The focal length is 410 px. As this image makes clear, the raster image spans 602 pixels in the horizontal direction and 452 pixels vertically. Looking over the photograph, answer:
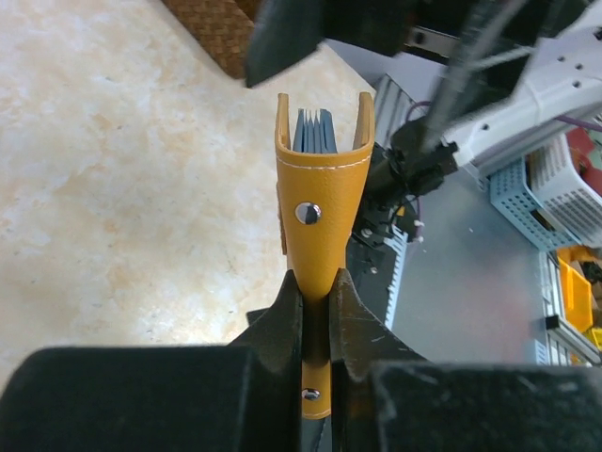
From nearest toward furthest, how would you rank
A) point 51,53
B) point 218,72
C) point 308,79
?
point 51,53
point 218,72
point 308,79

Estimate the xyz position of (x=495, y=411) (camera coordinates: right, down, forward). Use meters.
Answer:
(0.015, 0.014, 0.030)

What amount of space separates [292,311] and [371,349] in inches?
1.18

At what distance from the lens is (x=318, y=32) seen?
0.648ft

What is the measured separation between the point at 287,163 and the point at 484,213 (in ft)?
2.644

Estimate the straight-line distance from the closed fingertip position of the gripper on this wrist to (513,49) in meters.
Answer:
0.122

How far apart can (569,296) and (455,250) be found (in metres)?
0.489

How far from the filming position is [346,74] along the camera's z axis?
0.719m

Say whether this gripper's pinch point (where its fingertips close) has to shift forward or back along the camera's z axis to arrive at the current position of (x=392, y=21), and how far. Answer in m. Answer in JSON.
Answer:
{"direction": "forward", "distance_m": 0.044}

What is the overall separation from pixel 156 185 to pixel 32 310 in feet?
0.519

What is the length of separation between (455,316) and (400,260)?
133 mm

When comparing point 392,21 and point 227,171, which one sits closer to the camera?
point 392,21

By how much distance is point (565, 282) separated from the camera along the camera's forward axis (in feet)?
3.095

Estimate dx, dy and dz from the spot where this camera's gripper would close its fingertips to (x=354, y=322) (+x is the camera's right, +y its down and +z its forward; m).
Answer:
(0.005, 0.003, -0.054)

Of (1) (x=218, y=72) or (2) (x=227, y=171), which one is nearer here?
(2) (x=227, y=171)

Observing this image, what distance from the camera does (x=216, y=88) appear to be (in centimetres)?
52.1

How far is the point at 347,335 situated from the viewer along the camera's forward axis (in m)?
0.088

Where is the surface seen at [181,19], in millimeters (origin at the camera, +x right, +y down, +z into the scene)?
(-153, -265, 525)

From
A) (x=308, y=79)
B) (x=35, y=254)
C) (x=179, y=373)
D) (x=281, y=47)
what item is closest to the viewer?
(x=179, y=373)

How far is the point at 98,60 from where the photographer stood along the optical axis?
1.432 feet

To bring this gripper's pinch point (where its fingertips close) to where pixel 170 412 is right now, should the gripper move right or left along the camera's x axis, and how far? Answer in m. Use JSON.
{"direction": "left", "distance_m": 0.018}

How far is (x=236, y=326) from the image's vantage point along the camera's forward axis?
0.407 meters

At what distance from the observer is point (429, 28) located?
0.197 meters

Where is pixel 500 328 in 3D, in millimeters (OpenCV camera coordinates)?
(344, 175, 679)

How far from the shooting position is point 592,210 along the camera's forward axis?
2.383 ft

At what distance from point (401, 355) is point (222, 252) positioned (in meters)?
0.366
